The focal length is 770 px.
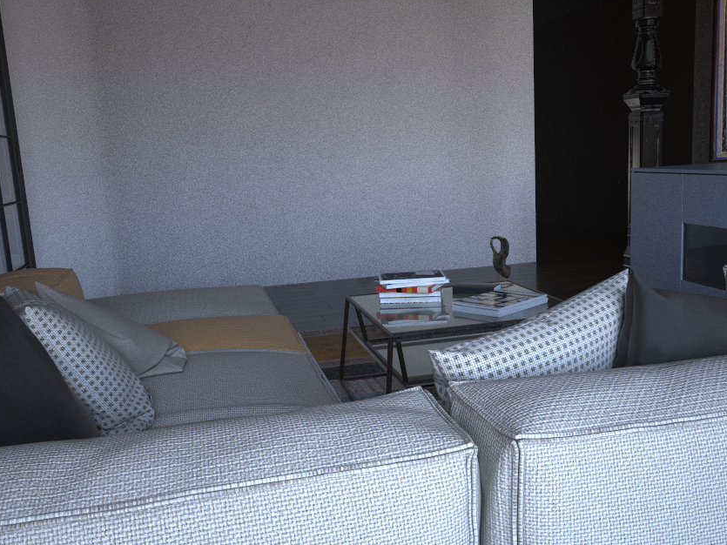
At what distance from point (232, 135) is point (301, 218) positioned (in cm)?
81

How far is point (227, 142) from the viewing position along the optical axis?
5903mm

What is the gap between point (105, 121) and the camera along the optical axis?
5.70 m

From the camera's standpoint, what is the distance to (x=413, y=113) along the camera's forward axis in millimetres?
6176

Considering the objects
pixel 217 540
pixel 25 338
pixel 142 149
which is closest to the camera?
pixel 217 540

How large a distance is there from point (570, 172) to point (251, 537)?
8.63 meters

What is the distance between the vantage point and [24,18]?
18.0ft

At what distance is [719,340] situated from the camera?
4.46 ft

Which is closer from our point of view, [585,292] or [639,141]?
[585,292]

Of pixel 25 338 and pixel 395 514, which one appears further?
pixel 25 338

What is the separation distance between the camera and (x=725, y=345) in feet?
4.48

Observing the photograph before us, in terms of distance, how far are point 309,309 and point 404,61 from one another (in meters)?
2.24

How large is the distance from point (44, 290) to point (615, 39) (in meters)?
6.99

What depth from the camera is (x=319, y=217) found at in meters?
6.13

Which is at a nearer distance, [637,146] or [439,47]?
[637,146]

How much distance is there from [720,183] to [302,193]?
3.30m

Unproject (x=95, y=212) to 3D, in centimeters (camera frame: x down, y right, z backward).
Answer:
(-44, -197, -578)

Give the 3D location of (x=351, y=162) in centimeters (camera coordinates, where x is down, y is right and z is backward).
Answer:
(-87, -9, -613)

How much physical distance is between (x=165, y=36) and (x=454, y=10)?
222 cm

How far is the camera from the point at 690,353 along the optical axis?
1.35 m

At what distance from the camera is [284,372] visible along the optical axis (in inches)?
88.9

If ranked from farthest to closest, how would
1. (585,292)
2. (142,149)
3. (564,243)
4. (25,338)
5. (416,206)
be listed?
(564,243) → (416,206) → (142,149) → (25,338) → (585,292)

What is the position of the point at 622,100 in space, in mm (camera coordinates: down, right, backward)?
(-1746, 2628, -7809)
